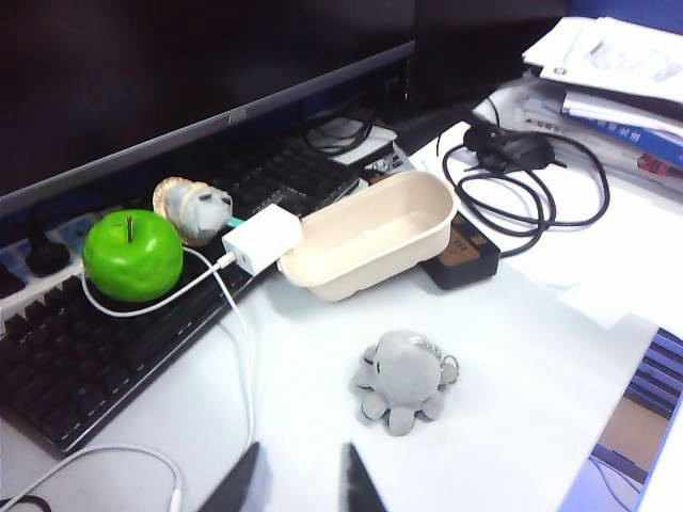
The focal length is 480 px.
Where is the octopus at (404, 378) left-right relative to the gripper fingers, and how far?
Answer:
50 mm right
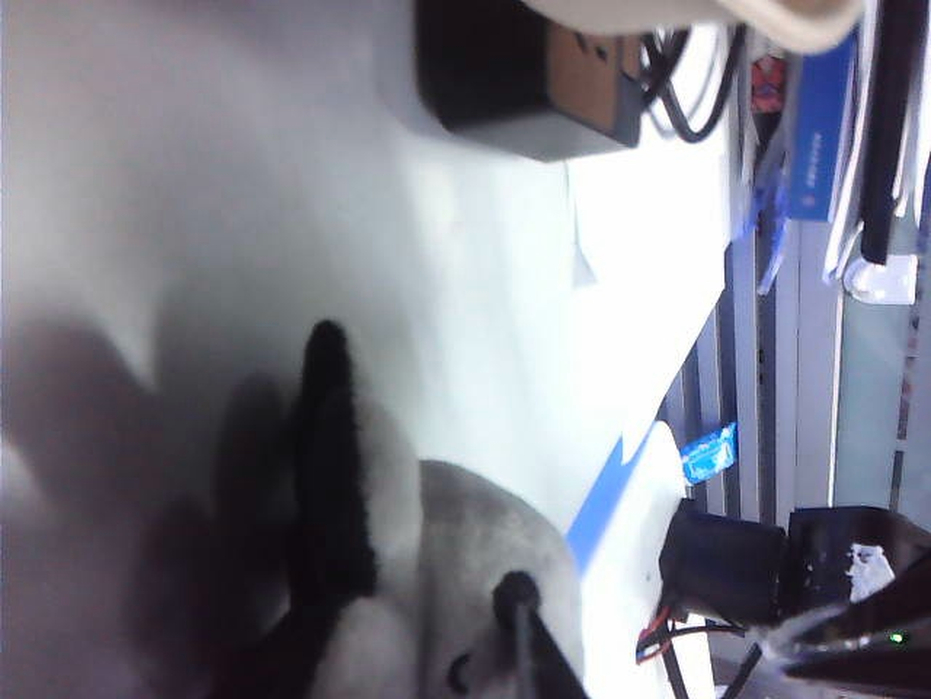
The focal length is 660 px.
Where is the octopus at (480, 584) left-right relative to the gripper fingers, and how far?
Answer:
10 mm right
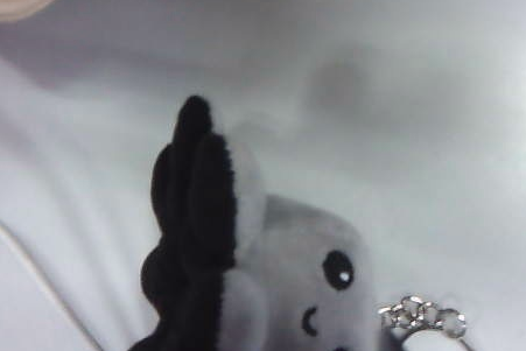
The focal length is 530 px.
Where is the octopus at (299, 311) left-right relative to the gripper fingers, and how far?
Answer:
3 mm right
